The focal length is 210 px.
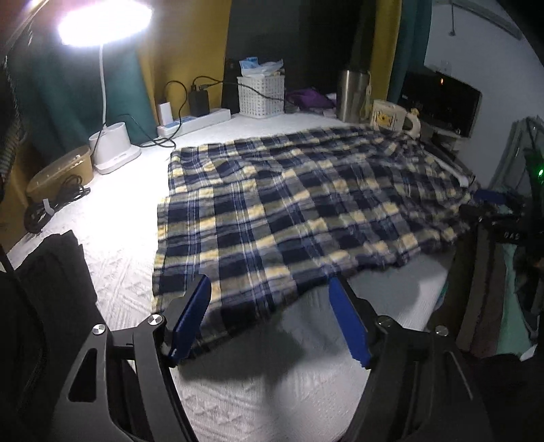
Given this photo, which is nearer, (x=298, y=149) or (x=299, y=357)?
(x=299, y=357)

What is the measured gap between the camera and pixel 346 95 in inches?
17.12

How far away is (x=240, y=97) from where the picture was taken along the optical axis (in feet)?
1.597

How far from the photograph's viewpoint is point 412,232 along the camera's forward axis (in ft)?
0.576

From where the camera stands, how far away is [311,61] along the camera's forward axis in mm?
589

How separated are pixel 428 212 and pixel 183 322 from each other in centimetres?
28.5

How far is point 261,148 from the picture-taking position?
33.9 centimetres

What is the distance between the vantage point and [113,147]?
1.056 ft

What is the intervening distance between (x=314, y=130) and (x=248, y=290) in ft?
1.157

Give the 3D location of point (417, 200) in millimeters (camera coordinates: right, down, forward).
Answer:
(195, -34, 224)

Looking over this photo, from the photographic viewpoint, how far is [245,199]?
0.716 ft

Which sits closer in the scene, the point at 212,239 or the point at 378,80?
the point at 212,239

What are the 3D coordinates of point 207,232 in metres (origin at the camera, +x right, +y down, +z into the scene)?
(-0.057, 0.006, 0.185)

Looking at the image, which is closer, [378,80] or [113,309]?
[113,309]

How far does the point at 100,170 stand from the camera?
0.300 metres

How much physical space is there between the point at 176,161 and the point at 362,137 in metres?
0.350

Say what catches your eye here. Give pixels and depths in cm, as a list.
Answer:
- white table (272, 384): 11.1 cm

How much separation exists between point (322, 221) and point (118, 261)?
211 mm
